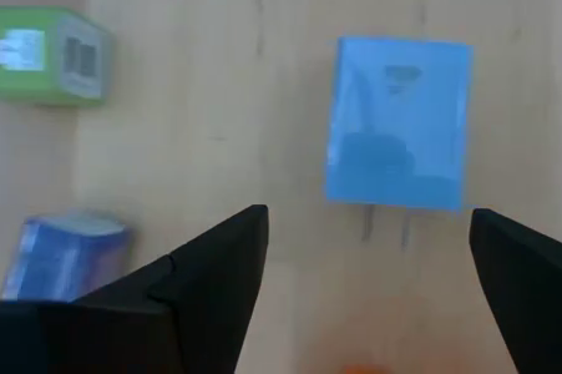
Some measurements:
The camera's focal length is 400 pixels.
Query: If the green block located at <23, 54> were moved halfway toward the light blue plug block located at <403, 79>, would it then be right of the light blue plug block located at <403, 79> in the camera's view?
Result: No
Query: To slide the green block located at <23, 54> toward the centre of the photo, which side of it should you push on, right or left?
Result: Left
